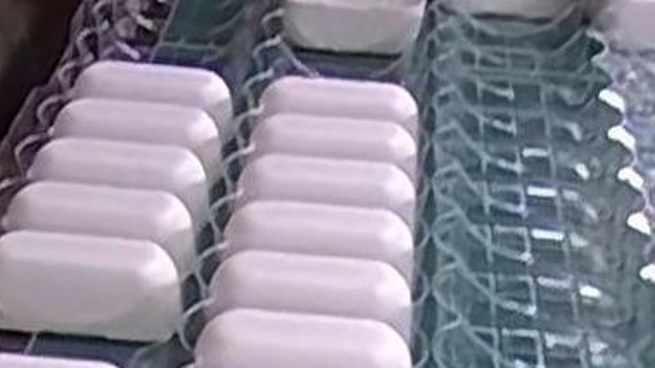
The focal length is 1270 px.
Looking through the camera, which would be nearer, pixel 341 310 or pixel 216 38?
pixel 341 310

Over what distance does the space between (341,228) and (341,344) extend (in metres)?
0.065

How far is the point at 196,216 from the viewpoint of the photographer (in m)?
0.437

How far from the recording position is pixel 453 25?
1.904ft

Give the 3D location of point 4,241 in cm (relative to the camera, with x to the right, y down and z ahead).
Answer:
(-10.3, 1.8, 40.3)

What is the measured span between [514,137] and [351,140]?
8.3 centimetres

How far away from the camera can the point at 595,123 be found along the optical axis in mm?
539

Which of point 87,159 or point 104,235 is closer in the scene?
point 104,235

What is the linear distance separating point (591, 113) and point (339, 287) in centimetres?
19.8

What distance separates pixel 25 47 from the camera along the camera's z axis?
1643mm

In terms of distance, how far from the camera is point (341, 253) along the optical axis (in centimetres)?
41.3

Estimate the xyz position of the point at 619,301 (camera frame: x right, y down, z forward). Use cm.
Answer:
(10.0, 4.0, 44.1)

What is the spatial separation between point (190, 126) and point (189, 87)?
30 millimetres

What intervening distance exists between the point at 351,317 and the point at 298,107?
133 mm

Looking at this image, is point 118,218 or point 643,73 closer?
point 118,218

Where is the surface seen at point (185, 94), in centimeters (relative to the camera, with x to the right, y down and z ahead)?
(-5.5, -3.5, 49.5)

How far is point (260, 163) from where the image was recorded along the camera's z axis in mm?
459

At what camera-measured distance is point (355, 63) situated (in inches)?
22.16

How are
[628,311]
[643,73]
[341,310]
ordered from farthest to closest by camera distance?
[643,73] > [628,311] > [341,310]

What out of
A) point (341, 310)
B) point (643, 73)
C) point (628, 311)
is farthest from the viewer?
point (643, 73)

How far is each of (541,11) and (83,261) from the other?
12.17 inches

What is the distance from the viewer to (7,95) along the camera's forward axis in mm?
1567

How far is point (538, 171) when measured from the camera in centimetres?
50.8
